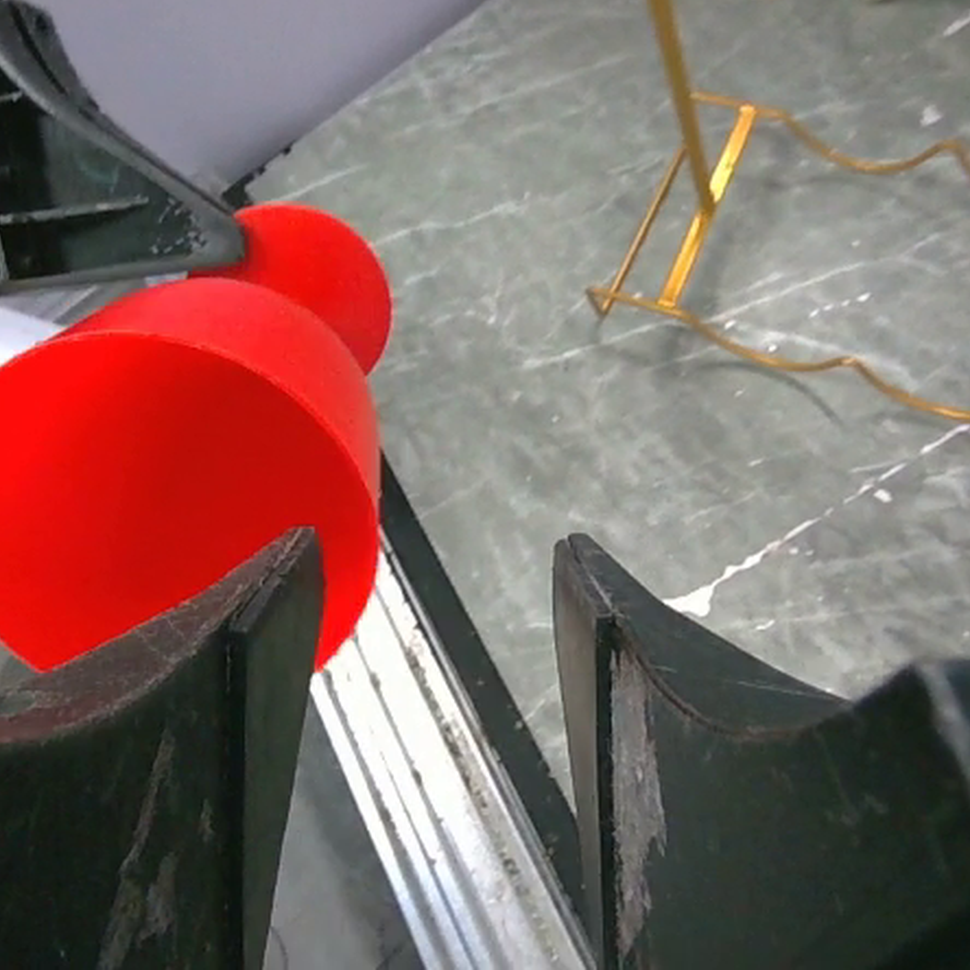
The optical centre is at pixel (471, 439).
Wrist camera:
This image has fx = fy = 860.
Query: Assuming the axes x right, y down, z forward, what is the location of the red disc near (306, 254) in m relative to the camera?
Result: [-0.057, -0.064, 0.298]
